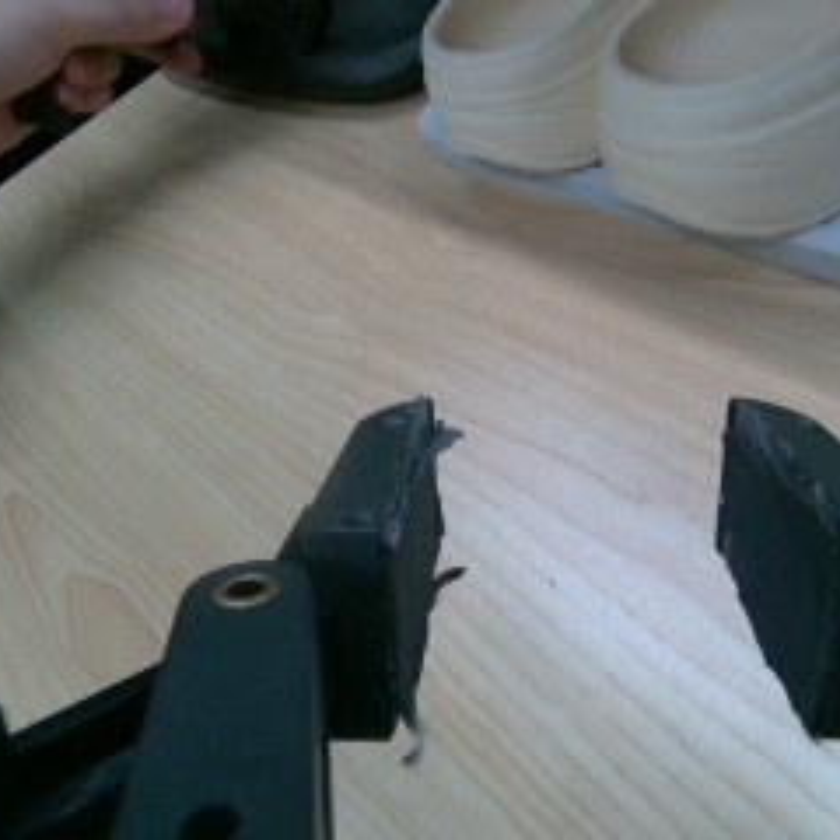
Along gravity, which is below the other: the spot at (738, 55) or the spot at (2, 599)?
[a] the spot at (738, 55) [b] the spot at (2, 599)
[b]

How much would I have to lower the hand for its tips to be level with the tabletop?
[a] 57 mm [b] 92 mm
[b]

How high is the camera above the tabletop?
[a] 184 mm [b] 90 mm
[a]

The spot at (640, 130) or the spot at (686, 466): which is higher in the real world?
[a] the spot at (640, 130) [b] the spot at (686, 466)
[a]

